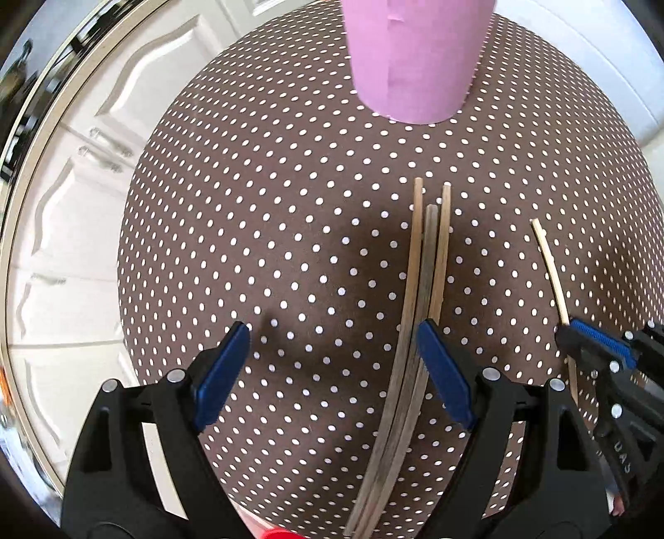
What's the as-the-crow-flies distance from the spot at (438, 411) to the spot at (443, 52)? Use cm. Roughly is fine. 19 centimeters.
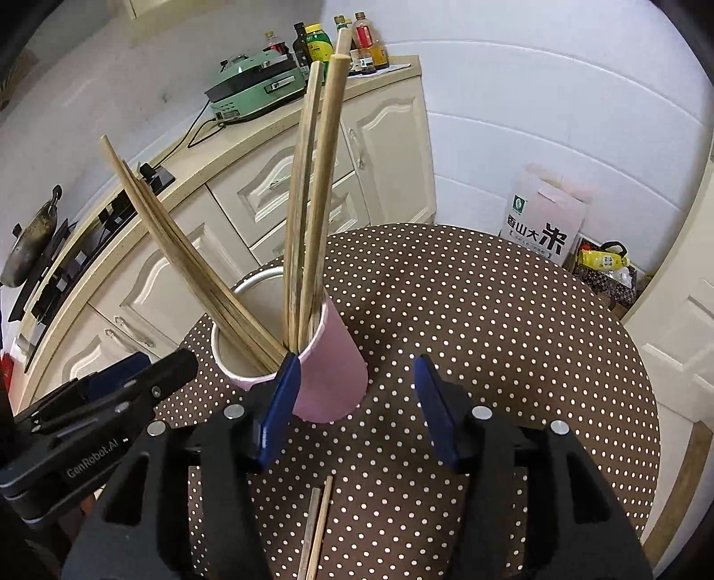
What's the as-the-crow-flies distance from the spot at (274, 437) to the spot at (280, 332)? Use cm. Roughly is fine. 13 centimeters.
